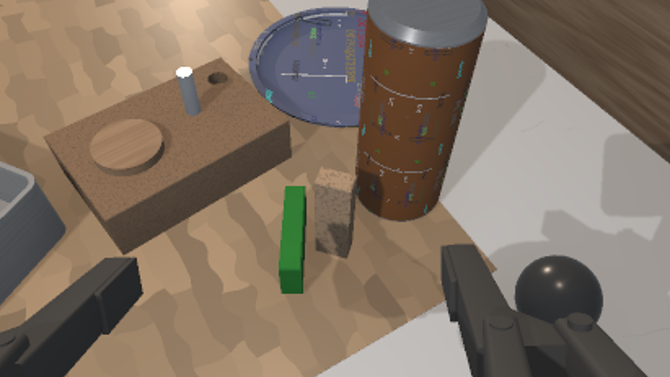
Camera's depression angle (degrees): 52
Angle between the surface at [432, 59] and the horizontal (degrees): 90
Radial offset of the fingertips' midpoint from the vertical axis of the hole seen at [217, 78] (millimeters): 202
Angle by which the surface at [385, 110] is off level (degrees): 90
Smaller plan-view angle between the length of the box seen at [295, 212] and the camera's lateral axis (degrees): 90
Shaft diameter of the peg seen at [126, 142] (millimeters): 37
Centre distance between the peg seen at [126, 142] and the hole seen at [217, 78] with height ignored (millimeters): 73
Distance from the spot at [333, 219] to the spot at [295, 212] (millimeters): 24
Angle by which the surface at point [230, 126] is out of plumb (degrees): 90
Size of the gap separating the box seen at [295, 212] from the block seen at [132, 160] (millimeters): 33
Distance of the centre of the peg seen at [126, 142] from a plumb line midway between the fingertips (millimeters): 165
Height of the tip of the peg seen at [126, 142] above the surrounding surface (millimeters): 6
